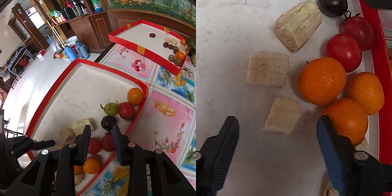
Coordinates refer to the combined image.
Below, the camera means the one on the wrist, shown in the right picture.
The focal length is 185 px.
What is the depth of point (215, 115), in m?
0.128
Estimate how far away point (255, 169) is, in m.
0.123
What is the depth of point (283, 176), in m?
0.125
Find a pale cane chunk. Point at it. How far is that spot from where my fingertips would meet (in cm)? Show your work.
Where the fingertips would meet: pixel (276, 120), depth ≈ 13.1 cm
Pale cane chunk: pixel (282, 115), depth ≈ 11.5 cm
Ahead = object depth - fingertip depth = 11.5 - 13.1 = -1.6 cm
Right of the fingertips ≈ 0.4 cm
Down from the fingertips ≈ -0.7 cm
Straight-line distance = √(ahead² + right² + down²) = √((-1.6)² + 0.4² + (-0.7)²) = 1.8 cm
